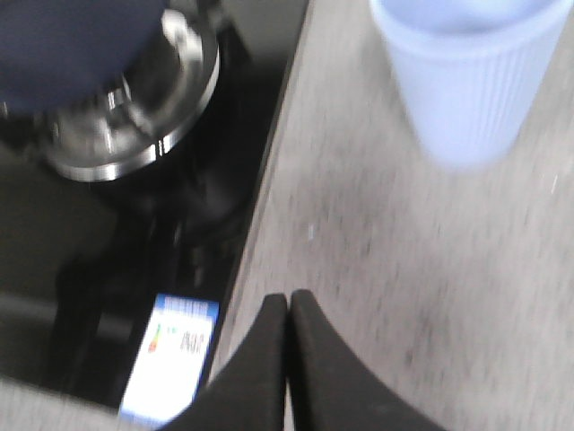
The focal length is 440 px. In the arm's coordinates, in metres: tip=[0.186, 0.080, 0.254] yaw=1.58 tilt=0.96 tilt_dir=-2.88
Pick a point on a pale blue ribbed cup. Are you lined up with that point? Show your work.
Pale blue ribbed cup: at (462, 73)
Going straight down, the gripper lands at: (380, 397)
Gap right in the image ≈ 0.066 m
Gap up in the image ≈ 0.104 m
Image right, in the arm's axes = (cos(yaw), sin(yaw)) = (cos(1.58), sin(1.58)) = (-0.009, 1.000)
Image up, in the arm's axes = (-sin(yaw), cos(yaw)) = (-1.000, -0.009)
Move = gap right × image right + gap up × image up = 0.066 × (-0.009, 1.000) + 0.104 × (-1.000, -0.009) = (-0.105, 0.065) m
Goal = tip + move = (0.186, 0.080) + (-0.105, 0.065) = (0.081, 0.145) m
Length of the move = √((-0.105)² + 0.065²) = 0.123 m
Lined up (within 0.02 m)? 0.123 ≥ 0.02, so no
